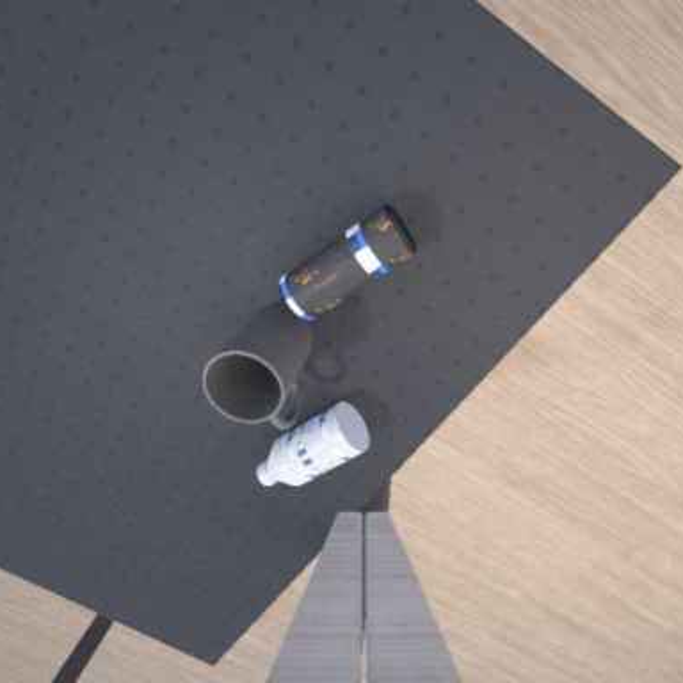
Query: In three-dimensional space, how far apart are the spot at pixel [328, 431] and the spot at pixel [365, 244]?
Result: Around 21.3 cm.
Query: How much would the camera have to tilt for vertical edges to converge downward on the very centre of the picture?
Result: Around 28°.
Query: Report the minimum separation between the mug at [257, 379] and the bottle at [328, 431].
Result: Around 2.8 cm.
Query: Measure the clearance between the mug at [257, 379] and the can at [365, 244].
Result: Around 1.8 cm.
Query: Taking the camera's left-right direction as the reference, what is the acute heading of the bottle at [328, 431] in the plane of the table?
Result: Around 39°.
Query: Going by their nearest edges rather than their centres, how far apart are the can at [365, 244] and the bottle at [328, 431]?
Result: Around 10.9 cm.
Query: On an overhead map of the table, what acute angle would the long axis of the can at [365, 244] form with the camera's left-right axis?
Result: Around 36°.
